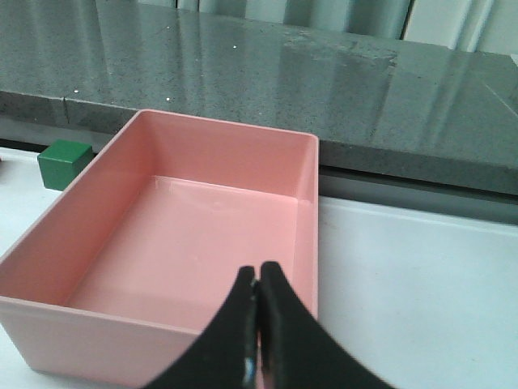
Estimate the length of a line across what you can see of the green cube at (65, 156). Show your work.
True size ≈ 6.9 cm
Edge pixels: (43, 180), (80, 142)
Size in the image = sqrt((80 - 43)^2 + (180 - 142)^2) = 53 px
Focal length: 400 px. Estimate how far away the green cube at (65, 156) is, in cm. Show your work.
Depth = focal length * true size / size in the image = 400 * 6.9 / 53 = 52.1 cm
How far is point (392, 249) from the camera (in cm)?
51.6
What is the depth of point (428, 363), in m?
0.386
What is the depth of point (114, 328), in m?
0.277
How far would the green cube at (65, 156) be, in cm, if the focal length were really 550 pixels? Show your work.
Depth = focal length * true size / size in the image = 550 * 6.9 / 53 = 71.6 cm
